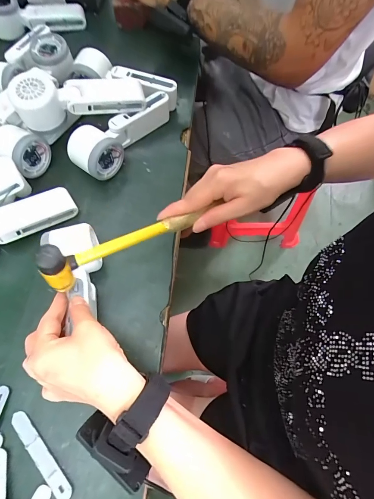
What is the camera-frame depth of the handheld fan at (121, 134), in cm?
41.3
